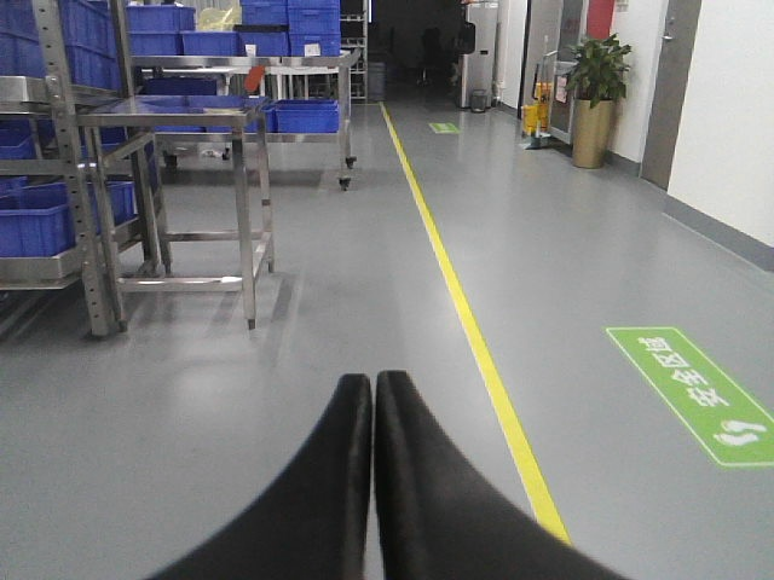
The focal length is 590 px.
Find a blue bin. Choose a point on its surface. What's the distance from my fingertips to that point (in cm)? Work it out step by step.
Where the fingertips would meet: pixel (375, 412), depth ≈ 12.0 cm
Blue bin: pixel (197, 42), depth ≈ 386.1 cm
Ahead = object depth − fingertip depth = 386.1 − 12.0 = 374.1 cm
Right of the fingertips ≈ -113.8 cm
Down from the fingertips ≈ -145.5 cm
Straight-line distance = √(ahead² + right² + down²) = √(374.1² + (-113.8)² + (-145.5)²) = 417.2 cm
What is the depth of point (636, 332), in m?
2.171
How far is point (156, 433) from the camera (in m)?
1.607
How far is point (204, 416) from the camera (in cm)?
168.0
